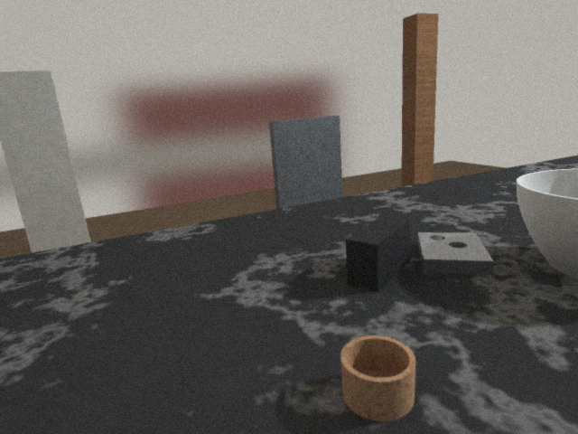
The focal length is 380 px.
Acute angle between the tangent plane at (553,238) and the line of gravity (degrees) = 24
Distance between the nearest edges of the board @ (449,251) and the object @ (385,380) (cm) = 16.6
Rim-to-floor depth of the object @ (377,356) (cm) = 2.4
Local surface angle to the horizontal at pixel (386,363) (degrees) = 89
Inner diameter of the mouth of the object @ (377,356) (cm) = 3.7
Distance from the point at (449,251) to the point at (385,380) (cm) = 23.3
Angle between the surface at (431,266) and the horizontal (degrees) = 90
